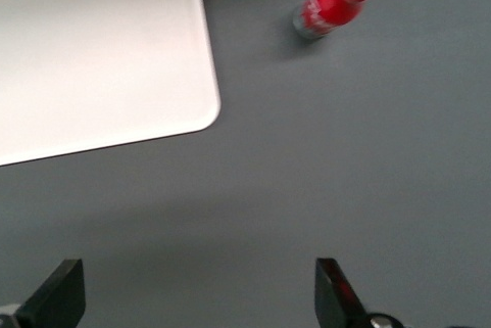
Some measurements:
**Question:** How should I move — left/right, up/down — so the gripper aims at the tray near 62,43?
**Answer:** Approximately 20.0 cm to the left and 12.0 cm up.

**Question:** TCP to the bottle near 334,6, side/vertical/depth components?
**Answer:** 12.2 cm to the right, 14.5 cm up and 25.7 cm forward in the hand's frame.

**Question:** After going 50 cm forward, am I still short of the tray near 62,43? Return a boolean.
**Answer:** false

